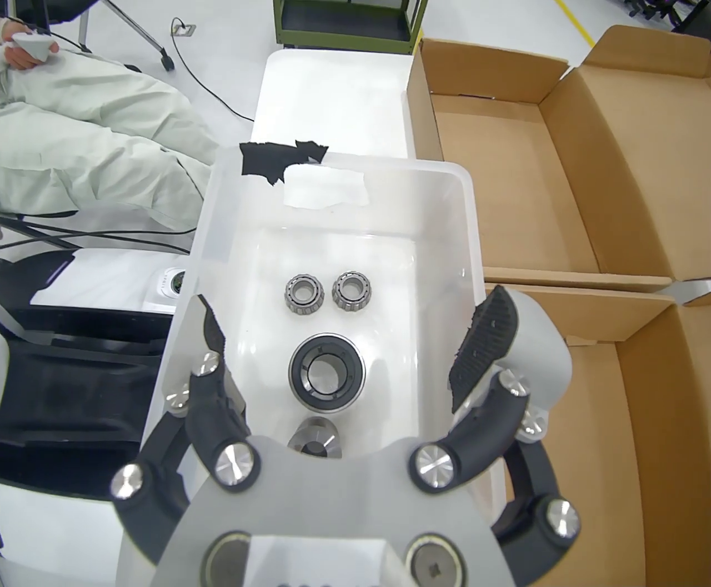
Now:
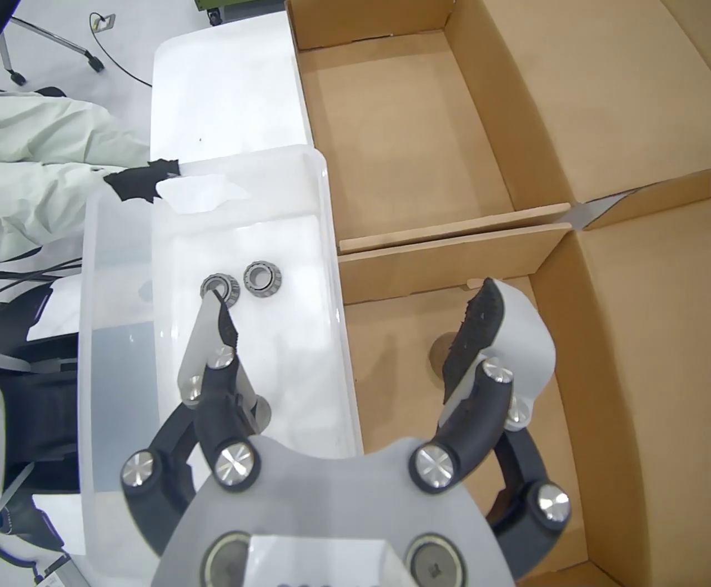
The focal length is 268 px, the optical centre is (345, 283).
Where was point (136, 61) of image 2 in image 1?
[207, 71]
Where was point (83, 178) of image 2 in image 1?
[150, 154]
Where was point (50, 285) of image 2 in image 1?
[72, 253]
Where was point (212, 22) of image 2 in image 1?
hidden
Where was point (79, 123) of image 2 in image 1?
[158, 103]
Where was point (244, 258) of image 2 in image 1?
[337, 265]
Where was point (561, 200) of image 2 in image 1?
[659, 273]
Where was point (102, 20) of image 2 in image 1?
[182, 27]
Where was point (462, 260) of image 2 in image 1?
[572, 312]
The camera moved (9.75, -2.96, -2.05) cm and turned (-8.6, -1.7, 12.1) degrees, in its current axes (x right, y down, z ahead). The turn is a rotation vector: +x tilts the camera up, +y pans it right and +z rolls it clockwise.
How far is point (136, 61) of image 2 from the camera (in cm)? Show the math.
Same point in image 1: (207, 71)
Lens distortion: too large to triangulate
Depth by eye: about 115.0 cm
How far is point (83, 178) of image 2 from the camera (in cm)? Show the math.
Same point in image 1: (150, 154)
Lens distortion: too large to triangulate
Depth by eye: about 47.5 cm
